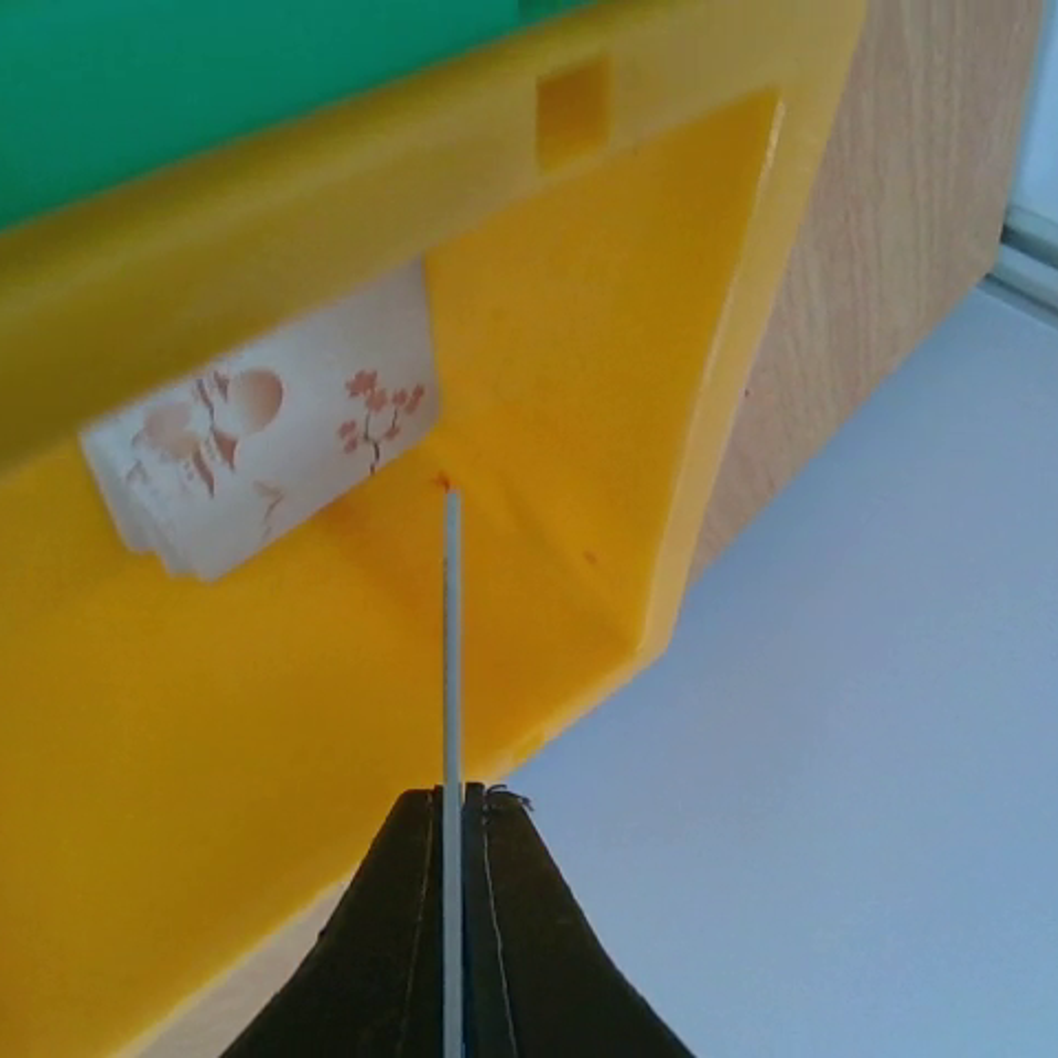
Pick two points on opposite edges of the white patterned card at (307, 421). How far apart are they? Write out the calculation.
Actual size ≈ 6.0 cm
Edge pixels: (115, 521), (432, 357)
Apparent size = √((432 - 115)² + (521 - 357)²) = 357 px
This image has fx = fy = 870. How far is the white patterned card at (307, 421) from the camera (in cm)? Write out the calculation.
Distance from the camera = focal length × actual size / apparent size = 870 × 6.0 / 357 = 14.6 cm
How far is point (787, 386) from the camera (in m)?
0.324
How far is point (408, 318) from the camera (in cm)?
14.5
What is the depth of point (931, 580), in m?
0.384
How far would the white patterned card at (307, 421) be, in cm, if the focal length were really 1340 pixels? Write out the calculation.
Distance from the camera = focal length × actual size / apparent size = 1340 × 6.0 / 357 = 22.5 cm
